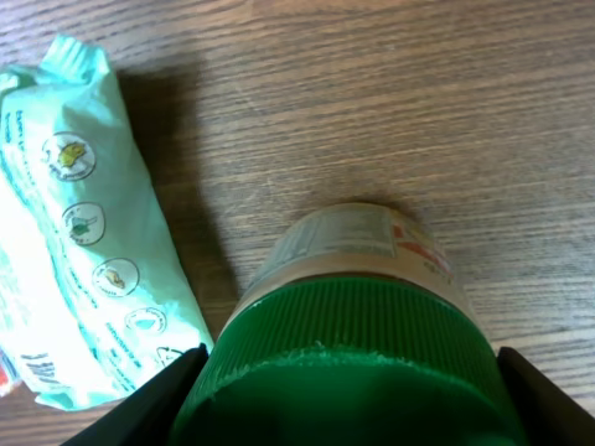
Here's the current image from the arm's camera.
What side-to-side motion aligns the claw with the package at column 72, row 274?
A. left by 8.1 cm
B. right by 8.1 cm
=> A
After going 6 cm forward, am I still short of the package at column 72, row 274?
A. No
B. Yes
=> A
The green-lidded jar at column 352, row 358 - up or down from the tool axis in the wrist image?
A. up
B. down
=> A
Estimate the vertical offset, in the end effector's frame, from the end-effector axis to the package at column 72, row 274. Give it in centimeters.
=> Up by 0.9 cm.
